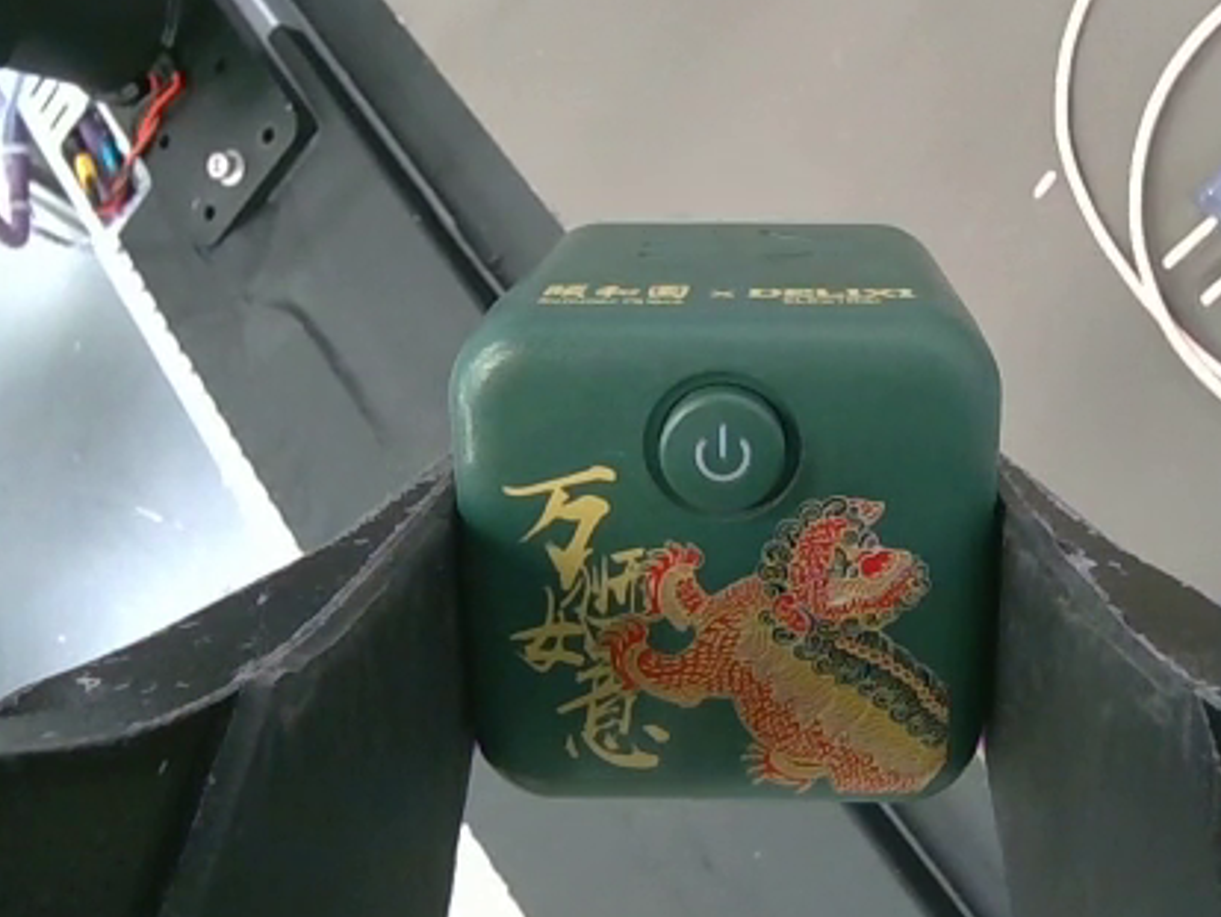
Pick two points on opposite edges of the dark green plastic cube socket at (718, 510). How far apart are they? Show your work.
Actual size ≈ 5.5 cm
Edge pixels: (460, 508), (996, 514)
Apparent size = sqrt((996 - 460)^2 + (514 - 508)^2) = 536 px
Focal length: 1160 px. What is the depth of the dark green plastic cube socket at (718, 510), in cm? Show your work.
Depth = focal length * actual size / apparent size = 1160 * 5.5 / 536 = 11.9 cm
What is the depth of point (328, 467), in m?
0.409
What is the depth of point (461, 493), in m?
0.118
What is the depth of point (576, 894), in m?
0.357
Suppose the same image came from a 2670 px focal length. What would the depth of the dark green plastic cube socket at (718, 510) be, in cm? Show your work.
Depth = focal length * actual size / apparent size = 2670 * 5.5 / 536 = 27.4 cm
